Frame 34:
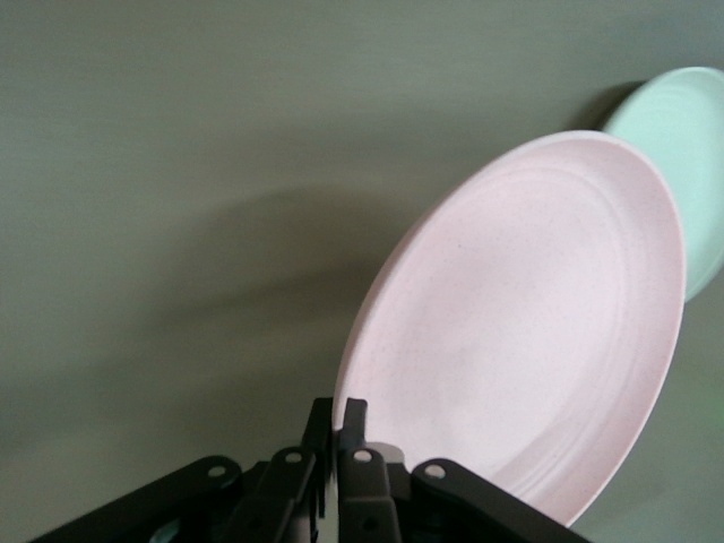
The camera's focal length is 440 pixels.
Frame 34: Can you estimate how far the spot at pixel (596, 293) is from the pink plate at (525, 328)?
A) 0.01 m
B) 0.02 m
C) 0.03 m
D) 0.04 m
D
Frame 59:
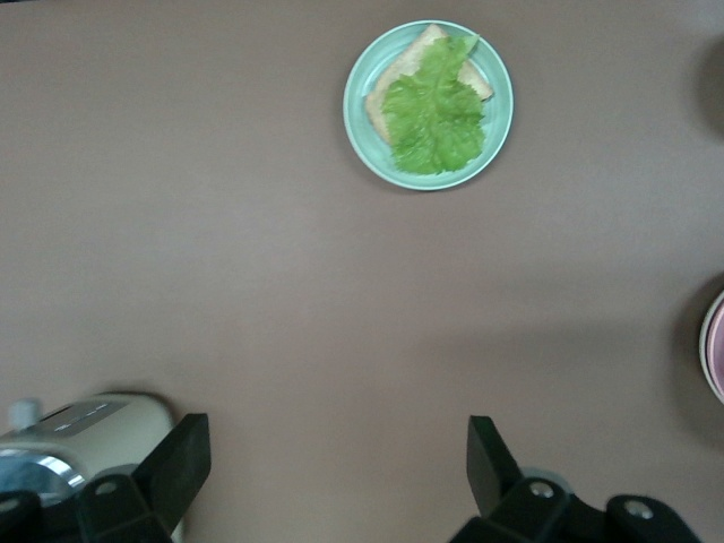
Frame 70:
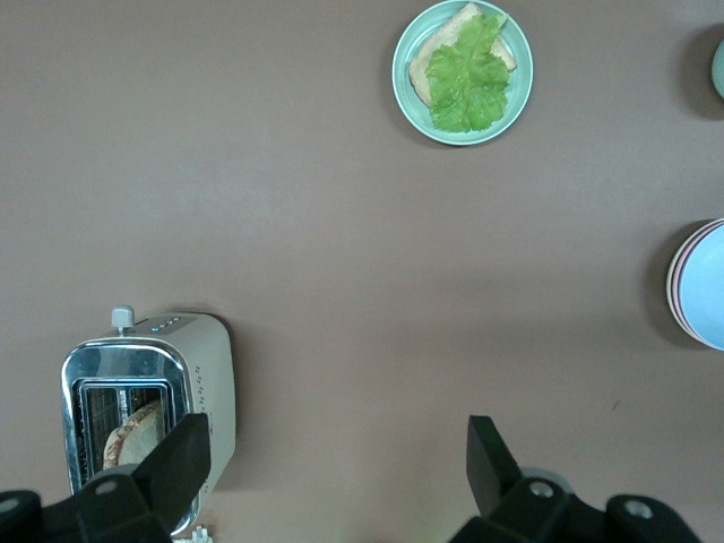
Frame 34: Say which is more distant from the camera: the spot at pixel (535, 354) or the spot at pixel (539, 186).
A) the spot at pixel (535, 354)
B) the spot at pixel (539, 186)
A
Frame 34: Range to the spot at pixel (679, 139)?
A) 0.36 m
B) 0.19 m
A
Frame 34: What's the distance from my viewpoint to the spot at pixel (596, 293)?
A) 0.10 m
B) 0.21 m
B
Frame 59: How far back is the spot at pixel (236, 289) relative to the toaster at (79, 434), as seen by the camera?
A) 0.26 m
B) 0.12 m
B
